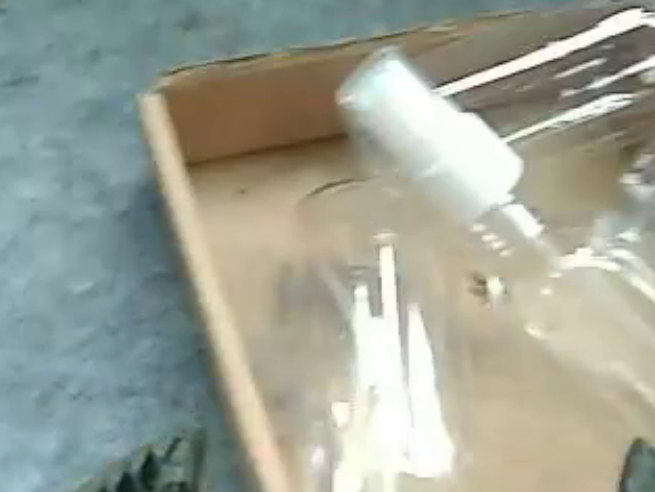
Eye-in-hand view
Range to point (493, 94)? Give it in mm. No need to be exact.
254 mm.

Range to point (451, 167)? Give it in mm. No need to be exact.
217 mm.

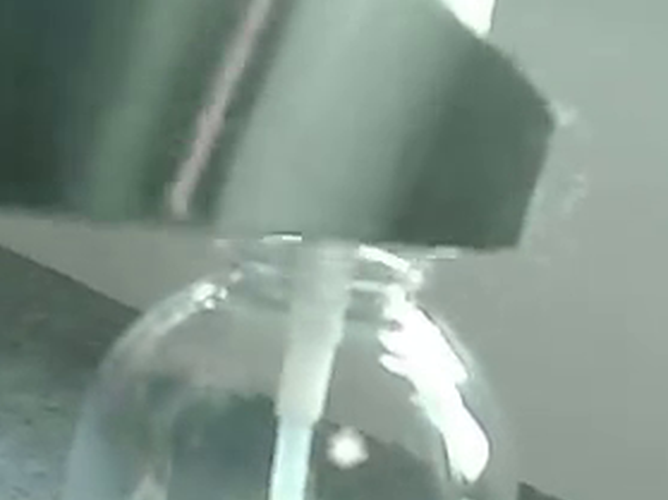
Range to point (614, 147)? Give it in mm. No need to be exact.
454 mm.

Range to point (523, 300)? Give it in mm. No need to be exact.
481 mm.

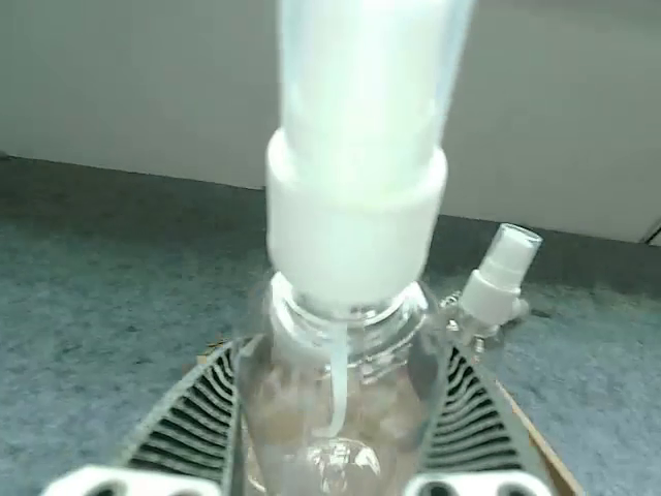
Range to point (201, 243)? Give it in mm. No need to be exact.
378 mm.

Range to point (132, 120)? Give it in mm. No need to be exact.
412 mm.

